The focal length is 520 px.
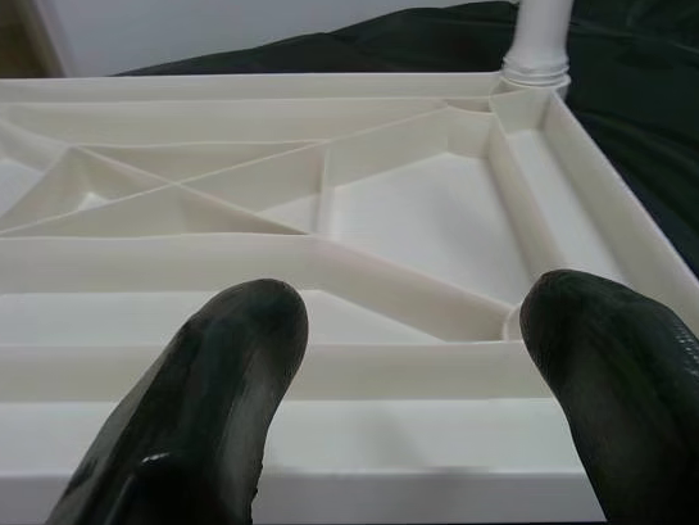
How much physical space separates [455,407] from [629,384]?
4.30 inches

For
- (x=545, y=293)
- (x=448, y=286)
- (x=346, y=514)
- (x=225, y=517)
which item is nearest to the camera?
(x=225, y=517)

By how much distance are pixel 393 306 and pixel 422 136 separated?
0.148 meters

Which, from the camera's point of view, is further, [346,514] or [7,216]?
[7,216]

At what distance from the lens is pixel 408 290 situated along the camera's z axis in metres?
0.212

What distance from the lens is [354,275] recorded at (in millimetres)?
222

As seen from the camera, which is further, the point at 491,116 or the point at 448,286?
the point at 491,116

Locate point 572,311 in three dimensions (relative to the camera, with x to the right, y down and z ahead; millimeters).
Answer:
(37, 8, 84)

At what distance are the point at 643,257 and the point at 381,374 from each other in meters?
0.135

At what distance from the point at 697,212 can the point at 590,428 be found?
30.9 cm

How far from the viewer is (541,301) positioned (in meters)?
0.095

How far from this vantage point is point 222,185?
28.4cm

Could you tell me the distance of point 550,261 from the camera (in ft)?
0.745

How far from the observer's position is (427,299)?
8.22 inches

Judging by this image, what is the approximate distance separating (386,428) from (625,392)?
0.361 feet

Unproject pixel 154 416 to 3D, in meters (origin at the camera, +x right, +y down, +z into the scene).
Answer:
(-0.023, 0.018, 0.062)

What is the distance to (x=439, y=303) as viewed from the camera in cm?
20.7

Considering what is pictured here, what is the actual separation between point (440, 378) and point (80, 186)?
9.70 inches

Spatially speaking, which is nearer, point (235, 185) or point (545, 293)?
point (545, 293)

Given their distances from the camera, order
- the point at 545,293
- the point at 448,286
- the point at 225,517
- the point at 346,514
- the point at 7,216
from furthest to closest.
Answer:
the point at 7,216
the point at 448,286
the point at 346,514
the point at 545,293
the point at 225,517

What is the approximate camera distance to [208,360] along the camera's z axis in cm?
6.9

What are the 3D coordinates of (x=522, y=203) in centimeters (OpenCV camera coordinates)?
(9.0, -3.0, 26.6)

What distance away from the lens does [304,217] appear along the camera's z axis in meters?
0.284
